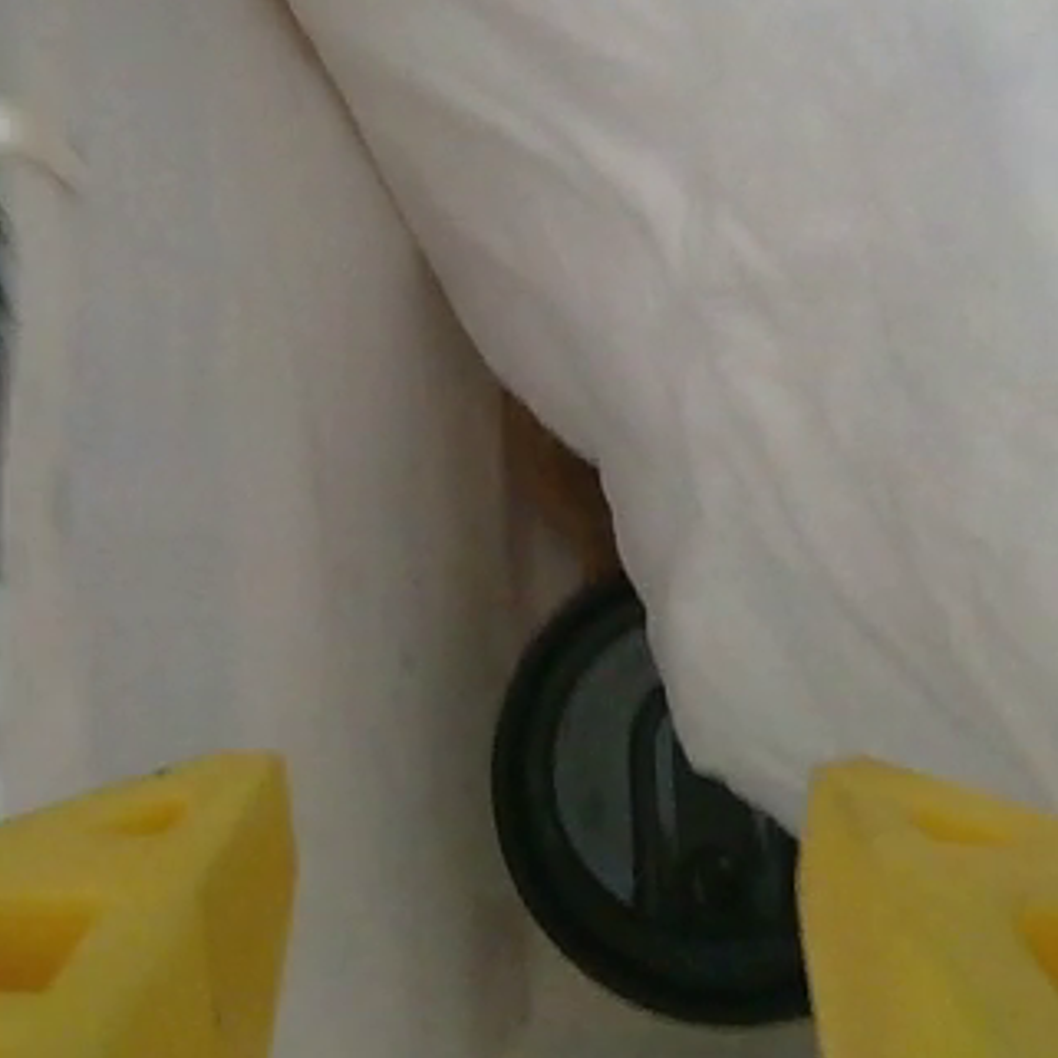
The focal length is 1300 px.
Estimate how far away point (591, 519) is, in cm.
35.7
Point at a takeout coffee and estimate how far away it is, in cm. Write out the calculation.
Location: (637, 865)
Endpoints: (521, 656), (757, 1025)
Span in pixels = √((757 − 521)² + (1025 − 656)²) = 438 px
Actual span ≈ 7.8 cm
Distance from the camera = focal length × actual span ÷ span in pixels = 1300 × 7.8 ÷ 438 = 23.2 cm
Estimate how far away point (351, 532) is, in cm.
21.9
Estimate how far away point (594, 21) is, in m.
0.174
